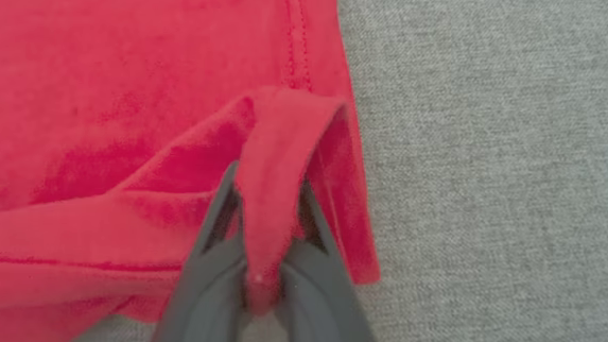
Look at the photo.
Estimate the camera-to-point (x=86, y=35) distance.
0.153 meters
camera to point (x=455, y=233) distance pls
0.142 meters
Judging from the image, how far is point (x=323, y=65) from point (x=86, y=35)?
0.073 meters
